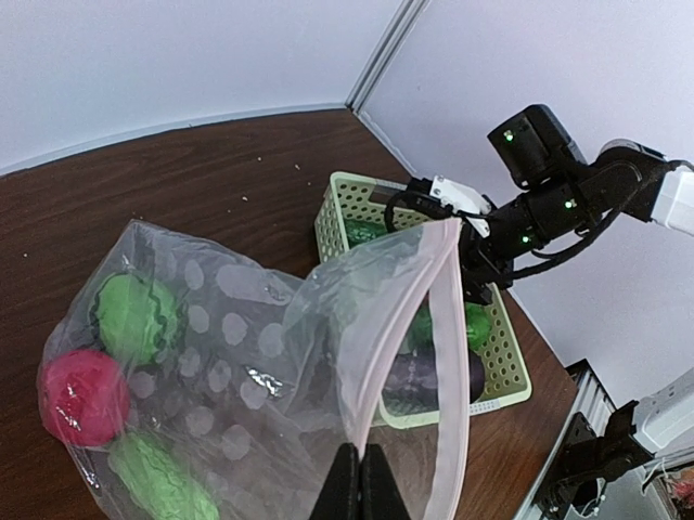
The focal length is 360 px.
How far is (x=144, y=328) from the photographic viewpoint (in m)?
0.263

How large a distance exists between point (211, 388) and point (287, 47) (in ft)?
1.673

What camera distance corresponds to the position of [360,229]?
469 millimetres

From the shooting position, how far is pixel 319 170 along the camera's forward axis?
21.38 inches

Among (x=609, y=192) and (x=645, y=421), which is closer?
(x=609, y=192)

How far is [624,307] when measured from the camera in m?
0.506

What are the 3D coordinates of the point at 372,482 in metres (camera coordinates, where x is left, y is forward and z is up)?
(-0.004, 0.071, -0.047)

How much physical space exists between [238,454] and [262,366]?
7.4cm

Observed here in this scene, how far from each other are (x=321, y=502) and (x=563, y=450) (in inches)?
21.29

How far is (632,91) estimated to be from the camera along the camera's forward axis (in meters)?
0.385

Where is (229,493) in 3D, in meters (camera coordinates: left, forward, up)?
(0.096, 0.229, -0.168)

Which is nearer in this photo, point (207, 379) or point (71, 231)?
point (207, 379)

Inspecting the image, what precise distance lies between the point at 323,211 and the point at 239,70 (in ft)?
0.911

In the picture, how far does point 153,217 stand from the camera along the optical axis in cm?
37.3

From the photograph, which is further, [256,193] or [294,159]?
[294,159]

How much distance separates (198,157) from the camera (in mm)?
453

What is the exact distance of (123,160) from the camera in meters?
0.393

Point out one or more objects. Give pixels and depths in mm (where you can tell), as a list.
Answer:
- zip-top bag (217, 358): 277 mm
- round green toy (137, 314): 262 mm
- pink-red round toy (81, 395): 195 mm
- long bumpy green toy (157, 477): 210 mm
- zipper (450, 325)
